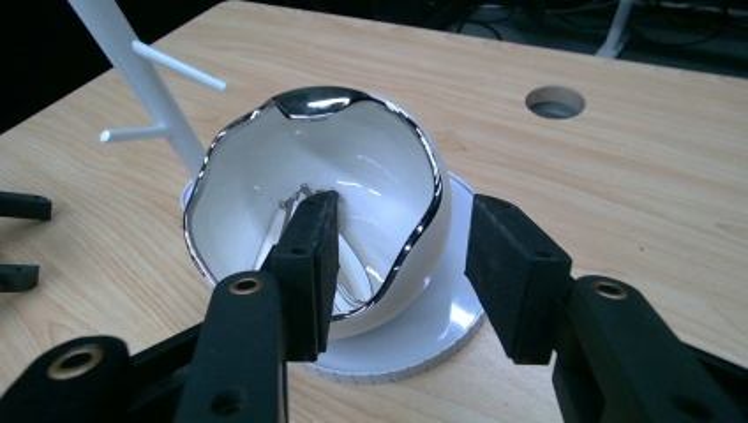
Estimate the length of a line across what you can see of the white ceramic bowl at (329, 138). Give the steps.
Real size: about 13.4 cm
Opposite edges: (206, 154), (440, 254)
Size in pixels = sqrt((440 - 206)^2 + (254 - 154)^2) = 254 px
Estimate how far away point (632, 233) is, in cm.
24.7
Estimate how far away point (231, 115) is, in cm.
40.4
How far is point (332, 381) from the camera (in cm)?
21.7
